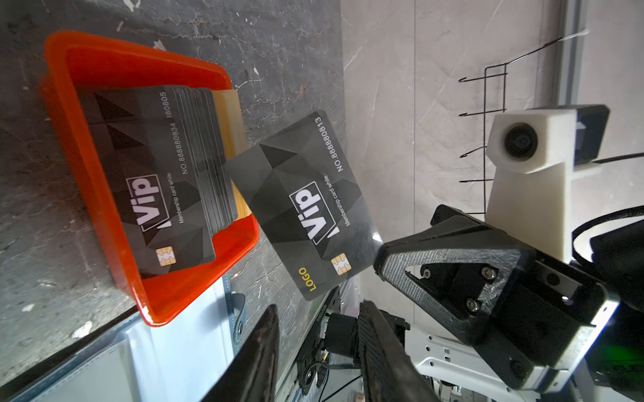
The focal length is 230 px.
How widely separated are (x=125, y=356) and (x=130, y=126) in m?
0.12

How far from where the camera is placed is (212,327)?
19.1cm

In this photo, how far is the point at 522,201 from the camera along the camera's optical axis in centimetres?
14.5

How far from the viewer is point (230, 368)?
65mm

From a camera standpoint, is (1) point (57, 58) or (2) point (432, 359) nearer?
(1) point (57, 58)

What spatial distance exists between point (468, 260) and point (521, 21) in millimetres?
638

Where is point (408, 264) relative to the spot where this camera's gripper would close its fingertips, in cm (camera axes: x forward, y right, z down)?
(3.3, 5.0, -1.2)

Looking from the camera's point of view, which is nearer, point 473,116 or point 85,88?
point 85,88

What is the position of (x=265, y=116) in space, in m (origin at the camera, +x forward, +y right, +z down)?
(0.273, -0.069, -0.083)

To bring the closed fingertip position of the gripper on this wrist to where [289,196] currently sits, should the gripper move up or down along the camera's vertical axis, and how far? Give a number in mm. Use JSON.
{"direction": "up", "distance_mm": 48}

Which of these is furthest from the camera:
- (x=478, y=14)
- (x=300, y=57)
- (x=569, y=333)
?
(x=478, y=14)

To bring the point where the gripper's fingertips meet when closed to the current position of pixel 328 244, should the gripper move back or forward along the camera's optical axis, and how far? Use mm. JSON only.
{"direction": "forward", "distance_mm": 29}

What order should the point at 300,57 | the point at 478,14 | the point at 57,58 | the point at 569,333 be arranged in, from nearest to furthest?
the point at 57,58 < the point at 569,333 < the point at 300,57 < the point at 478,14

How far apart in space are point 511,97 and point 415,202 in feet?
1.03

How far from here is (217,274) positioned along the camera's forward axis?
6.09 inches

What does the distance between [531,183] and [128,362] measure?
0.857 feet

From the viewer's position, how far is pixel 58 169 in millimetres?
112

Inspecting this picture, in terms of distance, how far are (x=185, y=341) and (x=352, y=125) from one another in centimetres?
60.9

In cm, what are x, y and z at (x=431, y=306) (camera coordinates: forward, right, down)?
(13.4, 6.6, 6.5)

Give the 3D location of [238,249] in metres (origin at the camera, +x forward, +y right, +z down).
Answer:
(0.179, -0.066, 0.044)

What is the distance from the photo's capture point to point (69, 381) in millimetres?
111

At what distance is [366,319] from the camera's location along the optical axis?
0.09m

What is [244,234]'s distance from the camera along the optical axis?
7.53 inches

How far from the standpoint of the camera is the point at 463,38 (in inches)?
21.13

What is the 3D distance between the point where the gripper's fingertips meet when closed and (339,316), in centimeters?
37.8

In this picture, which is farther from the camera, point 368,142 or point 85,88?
point 368,142

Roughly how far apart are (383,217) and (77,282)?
0.65 meters
